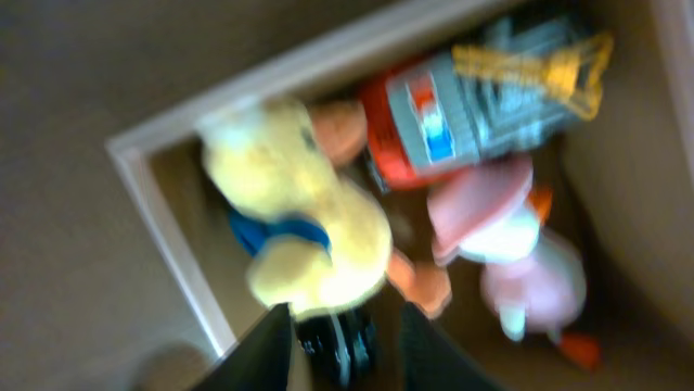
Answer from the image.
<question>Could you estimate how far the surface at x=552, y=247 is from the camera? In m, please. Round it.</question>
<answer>0.18</answer>
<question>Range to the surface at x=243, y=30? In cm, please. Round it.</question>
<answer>21</answer>
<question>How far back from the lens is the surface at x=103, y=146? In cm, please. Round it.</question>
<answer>23</answer>
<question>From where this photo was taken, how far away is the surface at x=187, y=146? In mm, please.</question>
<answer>145</answer>
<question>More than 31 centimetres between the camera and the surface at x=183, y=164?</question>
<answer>No</answer>
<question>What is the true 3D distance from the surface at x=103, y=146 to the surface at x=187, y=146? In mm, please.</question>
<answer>128</answer>
